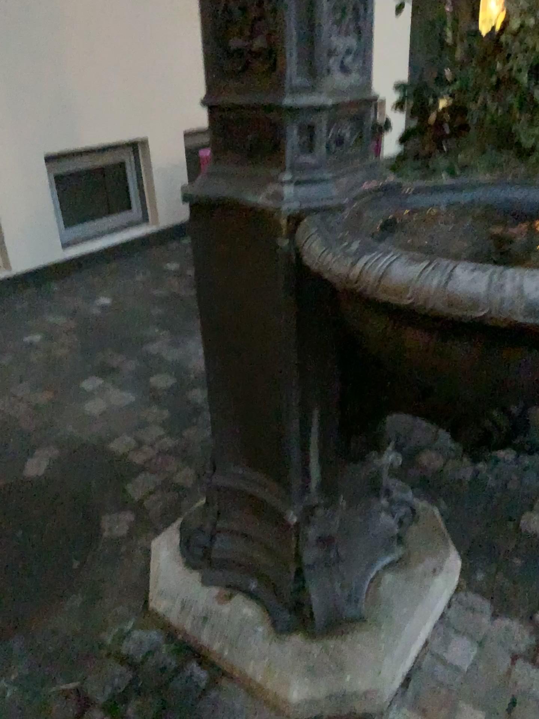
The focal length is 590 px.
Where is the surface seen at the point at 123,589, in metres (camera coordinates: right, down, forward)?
(-0.38, 0.62, 1.54)

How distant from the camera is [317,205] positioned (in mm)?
973

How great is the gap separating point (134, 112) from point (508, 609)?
3.34 m

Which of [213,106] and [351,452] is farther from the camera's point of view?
[351,452]

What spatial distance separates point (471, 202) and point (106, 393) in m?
1.64

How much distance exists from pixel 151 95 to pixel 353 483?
3144 millimetres

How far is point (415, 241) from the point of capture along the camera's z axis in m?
1.12

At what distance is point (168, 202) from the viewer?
414cm

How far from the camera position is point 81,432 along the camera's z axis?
2.14 metres

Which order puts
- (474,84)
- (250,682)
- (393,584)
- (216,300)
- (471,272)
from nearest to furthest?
(471,272) < (216,300) < (250,682) < (393,584) < (474,84)

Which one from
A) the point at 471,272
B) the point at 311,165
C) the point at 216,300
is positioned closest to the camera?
the point at 471,272

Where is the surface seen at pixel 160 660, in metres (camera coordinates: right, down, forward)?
(-0.25, 0.71, 1.36)

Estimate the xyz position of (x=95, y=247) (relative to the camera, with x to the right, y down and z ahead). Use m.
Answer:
(-1.07, -0.65, 3.70)

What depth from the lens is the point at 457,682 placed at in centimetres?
132

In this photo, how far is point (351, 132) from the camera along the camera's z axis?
1063mm

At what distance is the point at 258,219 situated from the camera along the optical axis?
40.9 inches

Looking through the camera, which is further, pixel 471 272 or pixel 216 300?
pixel 216 300

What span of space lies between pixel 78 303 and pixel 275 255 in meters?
2.27

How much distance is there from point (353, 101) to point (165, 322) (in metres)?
1.98

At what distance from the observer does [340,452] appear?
4.18ft

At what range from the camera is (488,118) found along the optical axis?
2.52 m

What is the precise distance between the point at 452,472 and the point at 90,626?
3.72 ft

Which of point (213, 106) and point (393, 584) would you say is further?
point (393, 584)
